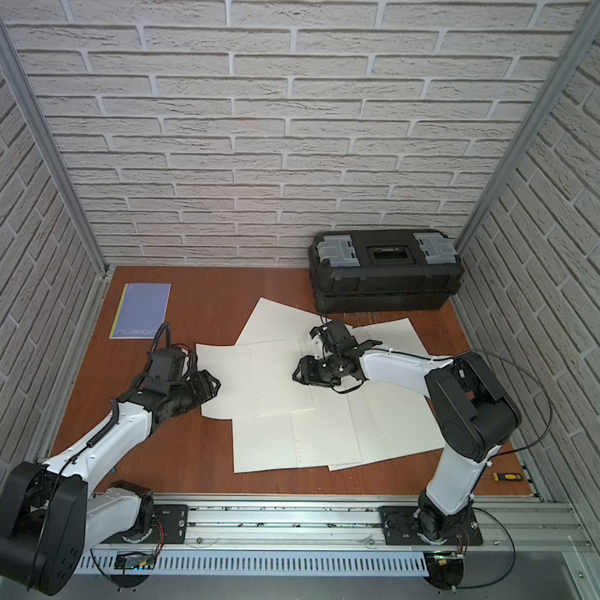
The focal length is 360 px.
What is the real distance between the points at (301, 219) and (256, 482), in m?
0.746
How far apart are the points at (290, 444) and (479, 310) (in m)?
0.717
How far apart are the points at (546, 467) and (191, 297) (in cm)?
102.1
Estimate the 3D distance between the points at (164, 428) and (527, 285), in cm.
96.7
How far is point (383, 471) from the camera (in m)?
0.837
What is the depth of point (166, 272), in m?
1.241
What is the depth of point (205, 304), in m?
1.135
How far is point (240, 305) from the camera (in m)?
1.145
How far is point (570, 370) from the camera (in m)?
0.775
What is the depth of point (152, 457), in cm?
85.1
